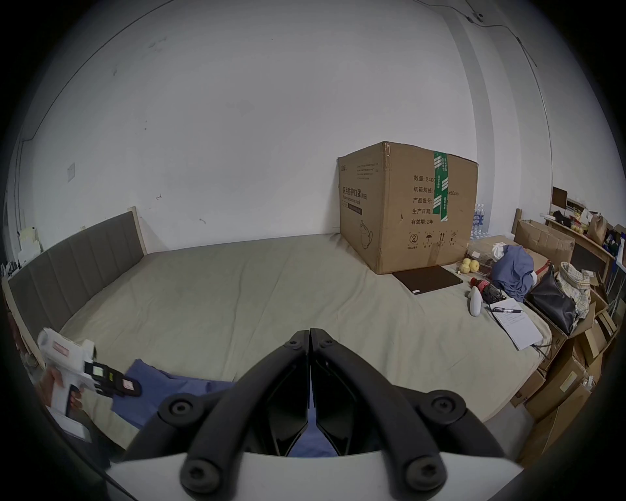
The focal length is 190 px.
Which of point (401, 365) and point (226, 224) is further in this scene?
point (226, 224)

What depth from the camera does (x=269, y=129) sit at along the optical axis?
93.9 cm

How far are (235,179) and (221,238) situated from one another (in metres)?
0.40

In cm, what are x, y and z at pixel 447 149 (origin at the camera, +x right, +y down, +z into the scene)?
(110.8, -83.4, 111.7)

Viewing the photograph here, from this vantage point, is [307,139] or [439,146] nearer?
[307,139]

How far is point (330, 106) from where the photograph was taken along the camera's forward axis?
923mm

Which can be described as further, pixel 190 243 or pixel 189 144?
pixel 190 243

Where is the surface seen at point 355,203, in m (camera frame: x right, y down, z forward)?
(0.207, -0.236, 0.878)

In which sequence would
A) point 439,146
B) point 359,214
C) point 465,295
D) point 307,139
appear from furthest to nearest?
point 439,146, point 307,139, point 359,214, point 465,295

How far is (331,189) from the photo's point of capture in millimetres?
1137

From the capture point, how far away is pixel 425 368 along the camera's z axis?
11.81 inches

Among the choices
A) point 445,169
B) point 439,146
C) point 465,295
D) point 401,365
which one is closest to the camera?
point 401,365

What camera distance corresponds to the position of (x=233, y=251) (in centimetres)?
97.2

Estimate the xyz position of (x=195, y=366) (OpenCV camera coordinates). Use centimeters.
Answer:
(-26.9, 26.4, 31.6)

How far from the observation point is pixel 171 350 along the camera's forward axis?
344 millimetres

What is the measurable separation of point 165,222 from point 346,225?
1230mm

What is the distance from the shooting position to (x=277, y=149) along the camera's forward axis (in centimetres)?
99.5

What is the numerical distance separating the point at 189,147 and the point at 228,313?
106.7cm

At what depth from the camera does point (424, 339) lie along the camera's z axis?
376 mm

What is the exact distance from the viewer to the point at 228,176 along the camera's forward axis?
100.8cm

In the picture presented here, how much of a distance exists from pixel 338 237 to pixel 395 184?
59.1cm

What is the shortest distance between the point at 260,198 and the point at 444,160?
3.286 feet

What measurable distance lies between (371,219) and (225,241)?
3.060ft
